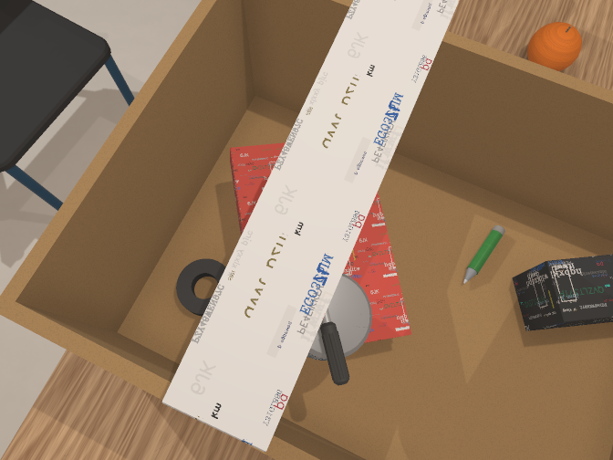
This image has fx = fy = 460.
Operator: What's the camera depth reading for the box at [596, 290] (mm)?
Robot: 500 millimetres
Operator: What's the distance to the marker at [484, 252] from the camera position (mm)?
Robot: 583 millimetres
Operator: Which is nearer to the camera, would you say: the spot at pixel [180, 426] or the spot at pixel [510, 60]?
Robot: The spot at pixel [510, 60]
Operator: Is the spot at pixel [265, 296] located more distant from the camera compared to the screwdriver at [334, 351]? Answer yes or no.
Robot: No
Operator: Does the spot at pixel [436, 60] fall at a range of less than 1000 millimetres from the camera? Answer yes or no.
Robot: Yes
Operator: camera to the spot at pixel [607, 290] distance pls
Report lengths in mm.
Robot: 501 millimetres
